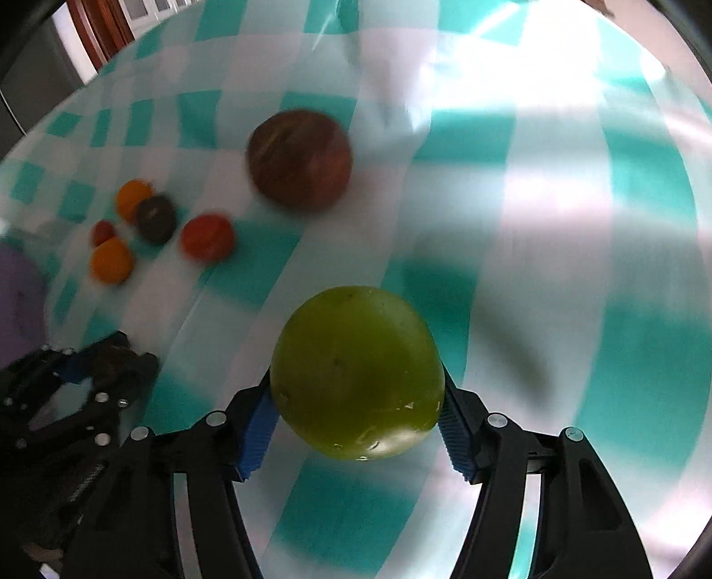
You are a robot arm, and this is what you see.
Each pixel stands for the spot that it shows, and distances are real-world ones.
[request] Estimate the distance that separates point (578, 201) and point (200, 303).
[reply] Just about 20.9 centimeters.
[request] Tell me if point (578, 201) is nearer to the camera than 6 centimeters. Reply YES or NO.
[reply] NO
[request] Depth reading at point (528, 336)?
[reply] Its depth is about 8.7 centimeters.
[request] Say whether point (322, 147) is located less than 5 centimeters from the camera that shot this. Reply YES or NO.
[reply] NO
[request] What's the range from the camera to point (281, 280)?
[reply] 15.2 centimeters from the camera.
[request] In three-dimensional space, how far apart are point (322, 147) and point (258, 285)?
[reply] About 8.3 centimeters apart.
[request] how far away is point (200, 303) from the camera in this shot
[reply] 15.1 centimeters, roughly.
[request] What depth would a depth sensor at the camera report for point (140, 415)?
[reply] 12.1 centimeters.
